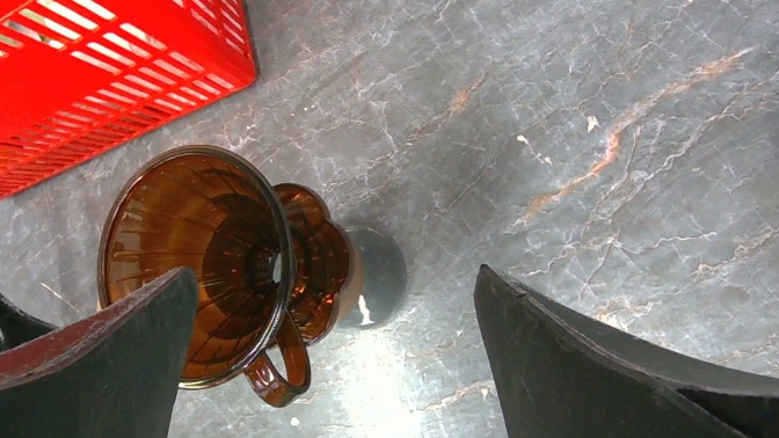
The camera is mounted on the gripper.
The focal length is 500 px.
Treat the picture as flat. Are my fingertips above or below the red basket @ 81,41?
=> below
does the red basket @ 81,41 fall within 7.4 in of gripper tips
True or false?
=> false
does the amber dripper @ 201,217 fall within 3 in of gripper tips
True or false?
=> false
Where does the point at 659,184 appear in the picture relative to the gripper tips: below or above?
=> above
